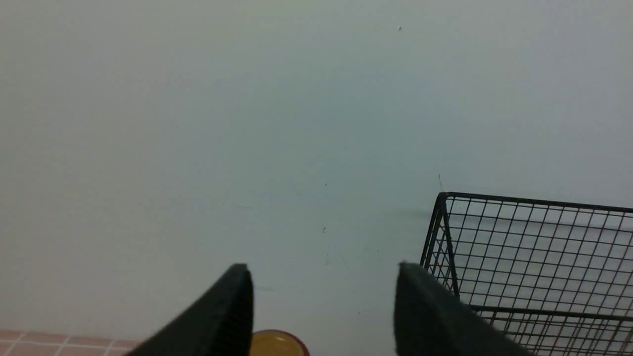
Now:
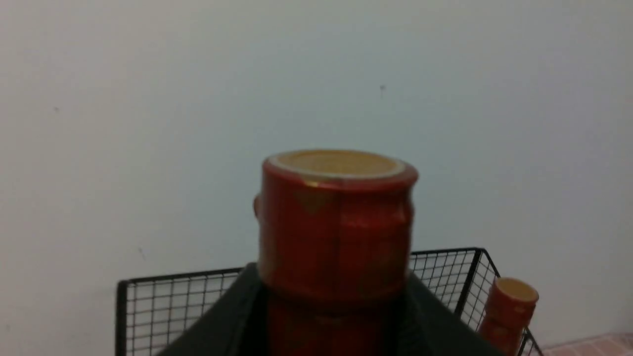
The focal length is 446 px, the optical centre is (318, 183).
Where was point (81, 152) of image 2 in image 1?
[417, 72]
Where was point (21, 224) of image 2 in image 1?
[356, 133]
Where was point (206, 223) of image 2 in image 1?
[503, 157]
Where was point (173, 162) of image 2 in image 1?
[490, 90]
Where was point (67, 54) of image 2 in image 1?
out of view
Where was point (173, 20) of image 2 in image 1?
out of view
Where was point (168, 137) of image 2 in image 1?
[492, 64]
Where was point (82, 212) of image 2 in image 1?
[404, 129]
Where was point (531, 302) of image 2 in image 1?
out of view
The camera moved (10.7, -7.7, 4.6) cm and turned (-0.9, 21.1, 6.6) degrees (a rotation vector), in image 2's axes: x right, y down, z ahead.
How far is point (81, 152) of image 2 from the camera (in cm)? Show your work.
Match in image 1: (417, 72)
Lens distortion: small
With the camera's turn undone = (417, 72) rotated by (0.9, -21.1, -6.6) degrees = (237, 64)
Disparity in x = 237 − 81 = 156 px
Pixels from centre = 237 − 318 = -81 px
Depth = (focal length × move right − pixels from centre × move ahead) / disparity = (446 × 10.7 − (-81) × 4.6) / 156 = (4772.2 − (-372.6)) / 156 = 5144.8 / 156 = 33.0 cm
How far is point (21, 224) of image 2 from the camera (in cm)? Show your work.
Match in image 1: (356, 133)
Lens distortion: small
With the camera's turn undone = (356, 133) rotated by (0.9, -21.1, -6.6) degrees = (182, 129)
Disparity in x = 182 − 21 = 161 px
Pixels from centre = 182 − 318 = -136 px
Depth = (focal length × move right − pixels from centre × move ahead) / disparity = (446 × 10.7 − (-136) × 4.6) / 161 = (4772.2 − (-625.6)) / 161 = 5397.8 / 161 = 33.5 cm
